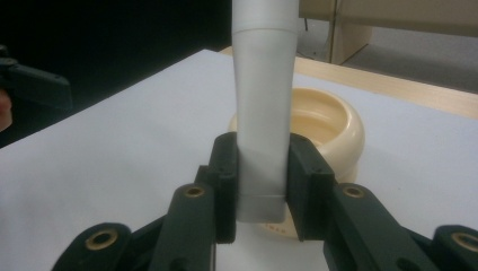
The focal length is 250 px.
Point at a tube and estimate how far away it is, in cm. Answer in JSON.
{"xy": [265, 107], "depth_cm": 8.5}
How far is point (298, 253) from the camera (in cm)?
20.2
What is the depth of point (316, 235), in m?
0.08
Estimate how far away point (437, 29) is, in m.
1.22
